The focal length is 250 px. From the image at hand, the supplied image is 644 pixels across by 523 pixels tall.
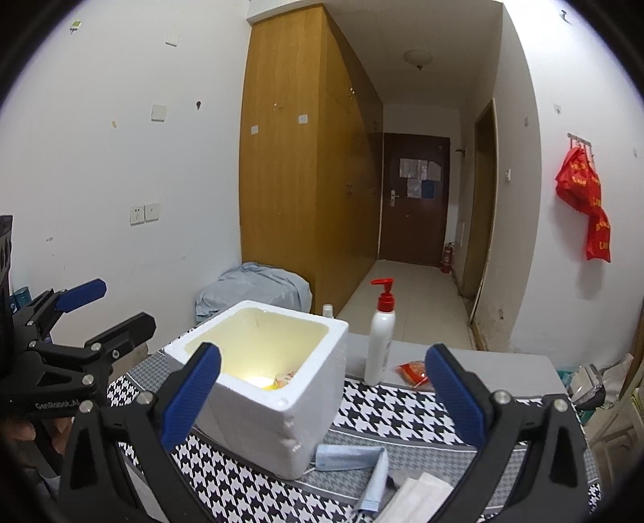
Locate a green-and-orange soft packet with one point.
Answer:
(287, 377)

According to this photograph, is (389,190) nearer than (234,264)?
No

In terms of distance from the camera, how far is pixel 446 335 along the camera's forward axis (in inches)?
72.29

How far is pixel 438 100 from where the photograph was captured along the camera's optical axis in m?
2.59

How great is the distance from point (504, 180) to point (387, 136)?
244.3 cm

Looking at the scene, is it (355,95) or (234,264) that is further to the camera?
(355,95)

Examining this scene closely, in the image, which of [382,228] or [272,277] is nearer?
[272,277]

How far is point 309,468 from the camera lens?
0.25 metres

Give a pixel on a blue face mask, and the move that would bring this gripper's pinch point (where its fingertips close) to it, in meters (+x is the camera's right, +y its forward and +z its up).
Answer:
(354,459), offset (0.040, 0.117, -0.199)

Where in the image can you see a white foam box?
(258,386)

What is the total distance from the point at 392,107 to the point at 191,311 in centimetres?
384.6

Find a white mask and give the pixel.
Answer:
(419,497)

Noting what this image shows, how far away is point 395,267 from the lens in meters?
3.57

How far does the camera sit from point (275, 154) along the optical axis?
1.41m

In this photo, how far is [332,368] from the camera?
0.919 feet

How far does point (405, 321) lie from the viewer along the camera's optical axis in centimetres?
209.6

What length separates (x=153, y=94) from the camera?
0.76 meters

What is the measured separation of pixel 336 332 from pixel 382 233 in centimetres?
369.5

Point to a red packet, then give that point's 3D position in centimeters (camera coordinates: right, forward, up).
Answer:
(413, 370), at (17.2, 41.9, -18.3)

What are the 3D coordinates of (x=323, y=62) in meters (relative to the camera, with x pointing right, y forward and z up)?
(0.004, 1.136, 1.343)

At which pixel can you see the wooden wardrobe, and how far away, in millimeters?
(306,193), 1418 millimeters

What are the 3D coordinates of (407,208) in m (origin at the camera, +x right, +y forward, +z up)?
(1.308, 3.541, 1.004)

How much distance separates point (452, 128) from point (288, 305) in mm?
3529
